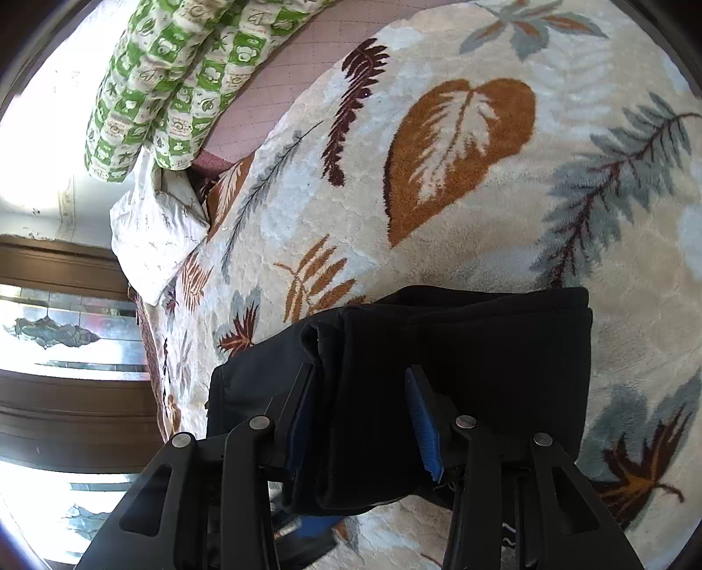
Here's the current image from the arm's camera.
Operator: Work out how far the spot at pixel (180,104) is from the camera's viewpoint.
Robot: Measured from the camera, the spot at pixel (180,104) is 8.8 inches away.
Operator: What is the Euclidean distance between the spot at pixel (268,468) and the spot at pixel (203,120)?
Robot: The distance of the spot at pixel (268,468) from the spot at pixel (203,120) is about 15.9 inches.
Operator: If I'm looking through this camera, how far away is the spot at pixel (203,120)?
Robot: The distance from the camera to the spot at pixel (203,120) is 10.4 inches.
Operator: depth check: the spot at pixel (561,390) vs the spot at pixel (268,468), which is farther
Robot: Given the spot at pixel (561,390) and the spot at pixel (268,468), the farther one from the lens is the spot at pixel (561,390).
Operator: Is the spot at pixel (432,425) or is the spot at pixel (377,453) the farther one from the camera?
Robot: In this photo, of the spot at pixel (432,425) and the spot at pixel (377,453), the more distant one is the spot at pixel (377,453).
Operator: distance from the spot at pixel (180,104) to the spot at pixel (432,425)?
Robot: Taking depth into account, the spot at pixel (180,104) and the spot at pixel (432,425) are 16.5 inches apart.
